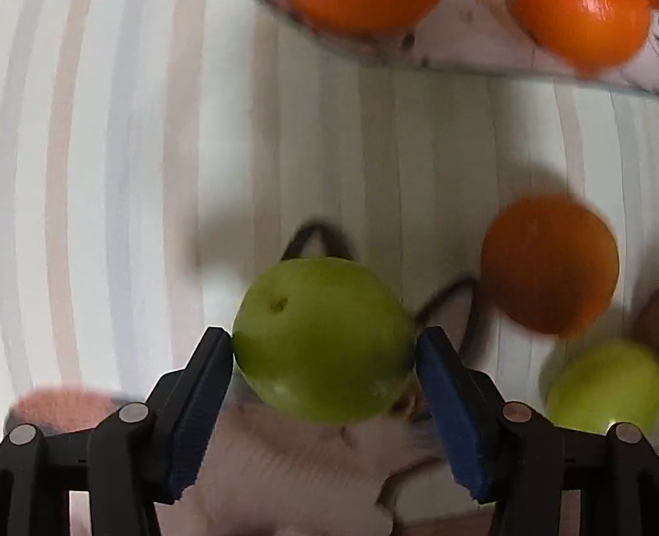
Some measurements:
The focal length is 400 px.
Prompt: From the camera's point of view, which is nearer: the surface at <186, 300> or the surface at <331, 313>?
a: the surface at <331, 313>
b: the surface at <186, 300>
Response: a

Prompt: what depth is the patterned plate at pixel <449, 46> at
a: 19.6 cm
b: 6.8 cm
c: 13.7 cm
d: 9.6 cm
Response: c

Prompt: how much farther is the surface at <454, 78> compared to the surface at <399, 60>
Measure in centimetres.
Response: 2.7 cm

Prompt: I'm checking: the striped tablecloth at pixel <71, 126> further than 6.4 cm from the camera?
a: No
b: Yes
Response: b

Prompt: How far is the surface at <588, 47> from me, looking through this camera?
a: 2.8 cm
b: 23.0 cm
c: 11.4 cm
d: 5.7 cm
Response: c

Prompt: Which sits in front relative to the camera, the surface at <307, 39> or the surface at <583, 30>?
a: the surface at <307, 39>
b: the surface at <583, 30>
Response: b

